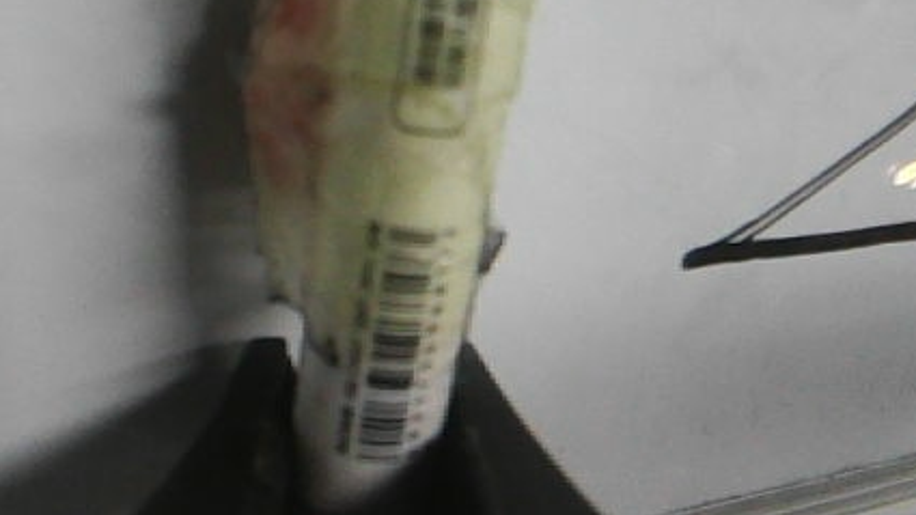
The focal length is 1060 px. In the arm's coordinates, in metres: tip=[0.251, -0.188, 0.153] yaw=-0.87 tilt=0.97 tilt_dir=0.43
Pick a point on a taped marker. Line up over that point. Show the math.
Taped marker: pixel (432, 54)
Spot straight below the gripper: (359, 418)
Error right in the image ≈ -0.018 m (measured parallel to the ground, though from here the point appears right of the landing spot)
Error up in the image ≈ 0.008 m
Image right, in the arm's axes = (cos(yaw), sin(yaw)) = (cos(-0.87), sin(-0.87)) = (0.645, -0.764)
Image up, in the arm's axes = (-sin(yaw), cos(yaw)) = (0.764, 0.645)
Move = error right × image right + error up × image up = -0.018 × (0.645, -0.764) + 0.008 × (0.764, 0.645) = (-0.005, 0.019) m
New position = tip + move = (0.251, -0.188) + (-0.005, 0.019) = (0.246, -0.169) m
Length of the move = √((-0.005)² + 0.019²) = 0.01965 m
Already lined up (within 0.02 m)? 0.01965 < 0.02, so yes
